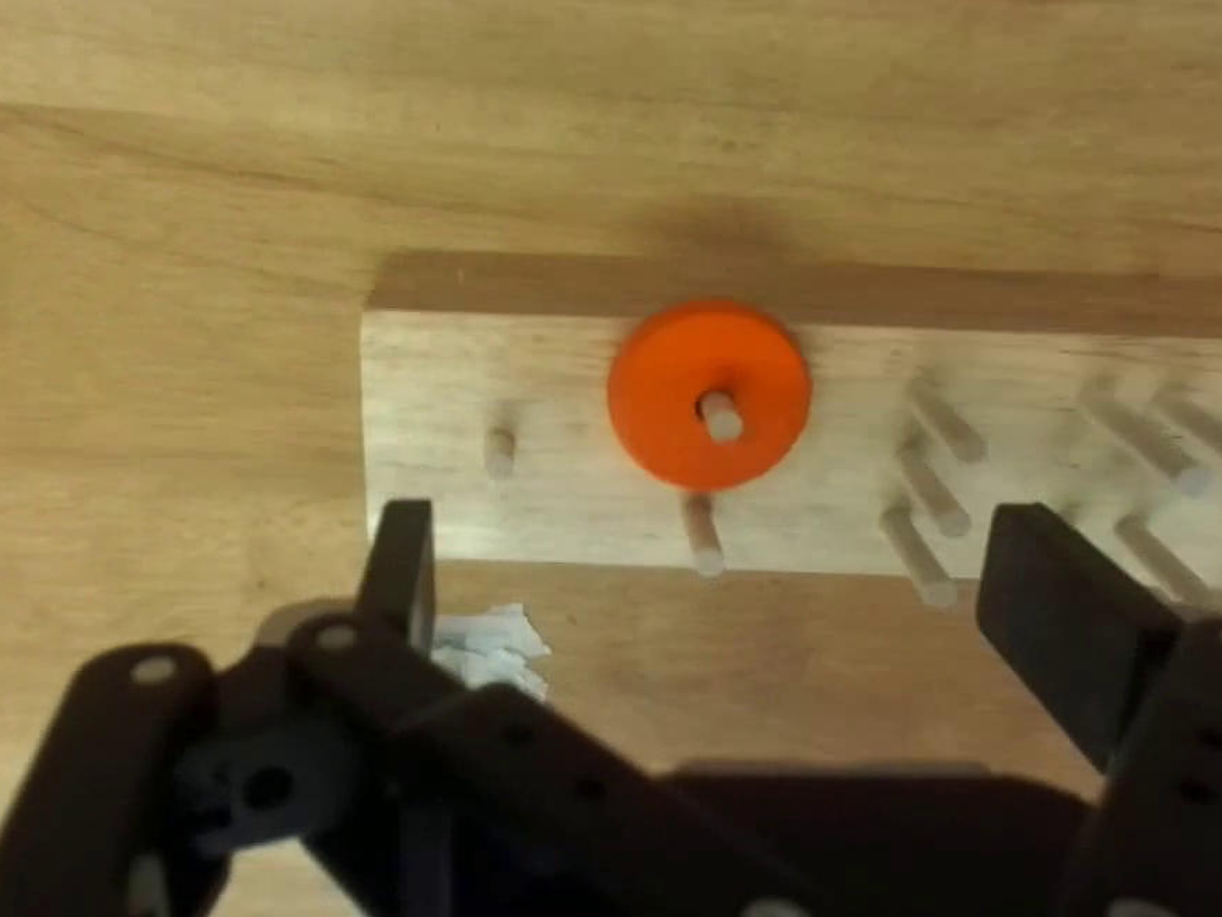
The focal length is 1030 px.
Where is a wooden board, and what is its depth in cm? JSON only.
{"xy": [580, 483], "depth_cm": 20.8}
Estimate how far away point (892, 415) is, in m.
0.198
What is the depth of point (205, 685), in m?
0.106
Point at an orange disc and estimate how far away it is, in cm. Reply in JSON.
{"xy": [671, 391], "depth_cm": 18.5}
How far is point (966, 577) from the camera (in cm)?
21.6
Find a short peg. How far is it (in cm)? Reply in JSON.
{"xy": [499, 454], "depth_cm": 20.1}
